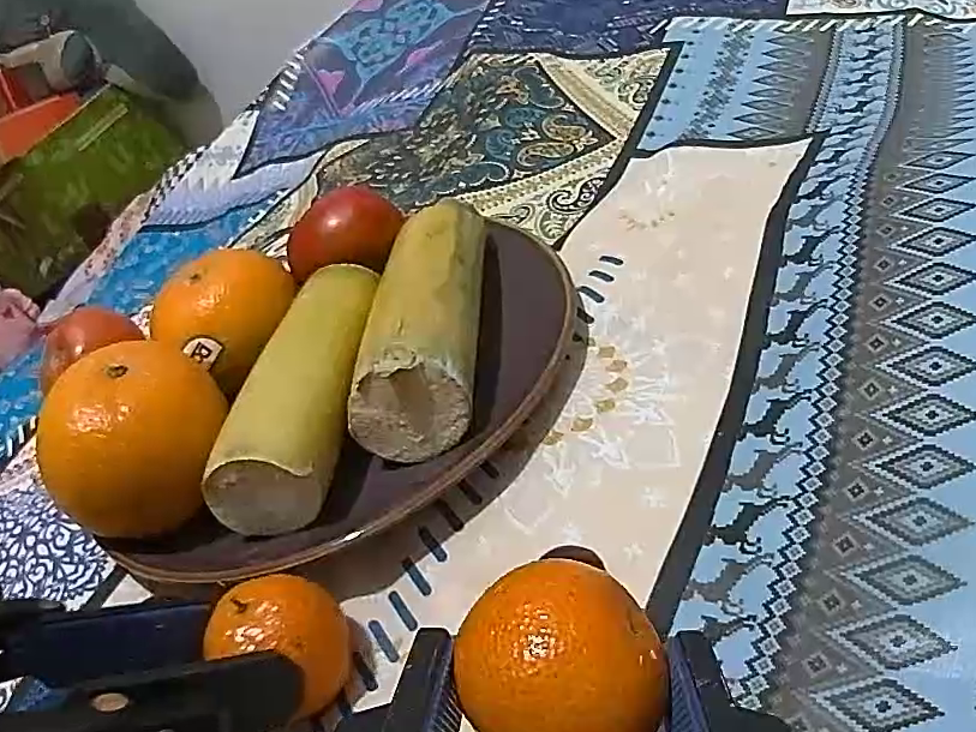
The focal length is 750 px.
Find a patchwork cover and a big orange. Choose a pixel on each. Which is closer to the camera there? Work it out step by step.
Patchwork cover: pixel (860, 413), depth ≈ 17.5 cm
Big orange: pixel (560, 657), depth ≈ 10.1 cm
Compare the depths: 10.1 < 17.5
Closer: big orange
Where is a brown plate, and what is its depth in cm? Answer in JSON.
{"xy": [526, 327], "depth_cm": 23.9}
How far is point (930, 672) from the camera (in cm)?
13.2
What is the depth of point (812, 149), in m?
0.26
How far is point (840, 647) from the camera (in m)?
0.14
